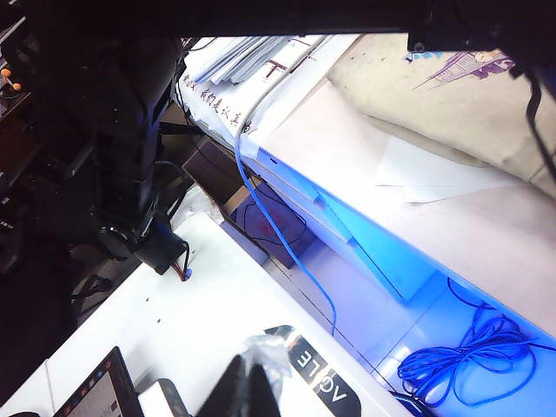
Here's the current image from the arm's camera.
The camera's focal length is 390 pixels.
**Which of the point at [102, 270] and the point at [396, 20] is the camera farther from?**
the point at [102, 270]

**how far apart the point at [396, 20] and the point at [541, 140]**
approx. 235 mm

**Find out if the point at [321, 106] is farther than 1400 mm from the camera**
nope

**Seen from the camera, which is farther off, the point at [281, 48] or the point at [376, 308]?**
the point at [376, 308]

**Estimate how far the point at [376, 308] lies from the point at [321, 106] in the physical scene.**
approx. 787 mm

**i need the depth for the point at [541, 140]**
approx. 346 mm

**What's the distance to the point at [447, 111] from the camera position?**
approx. 432 mm

